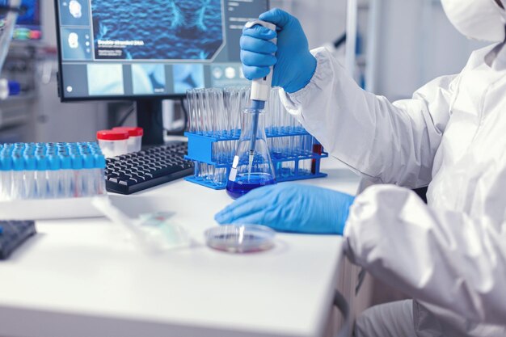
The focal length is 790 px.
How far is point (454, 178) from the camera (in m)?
1.233
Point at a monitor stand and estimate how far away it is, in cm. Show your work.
Pixel: (150, 121)
Opposite edges: (146, 99), (154, 145)
Size in pixels = √((154 − 146)² + (145 − 99)²) = 47 px
Actual size ≈ 10.3 cm
Distance = focal length × actual size ÷ size in pixels = 790 × 10.3 ÷ 47 = 173.1 cm
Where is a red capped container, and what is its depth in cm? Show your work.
Pixel: (113, 142)
Opposite edges: (97, 139), (128, 145)
Size in pixels = √((128 − 97)² + (145 − 139)²) = 32 px
Actual size ≈ 6.2 cm
Distance = focal length × actual size ÷ size in pixels = 790 × 6.2 ÷ 32 = 153.1 cm
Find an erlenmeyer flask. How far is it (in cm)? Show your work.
Pixel: (250, 157)
Opposite edges: (244, 194), (257, 110)
Size in pixels = √((257 − 244)² + (194 − 110)²) = 85 px
Actual size ≈ 13.6 cm
Distance = focal length × actual size ÷ size in pixels = 790 × 13.6 ÷ 85 = 126.4 cm
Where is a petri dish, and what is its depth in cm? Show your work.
Pixel: (240, 238)
Opposite edges: (205, 238), (273, 238)
Size in pixels = 273 − 205 = 68 px
Actual size ≈ 8.8 cm
Distance = focal length × actual size ÷ size in pixels = 790 × 8.8 ÷ 68 = 102.2 cm
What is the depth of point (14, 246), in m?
0.986
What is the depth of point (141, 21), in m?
1.607
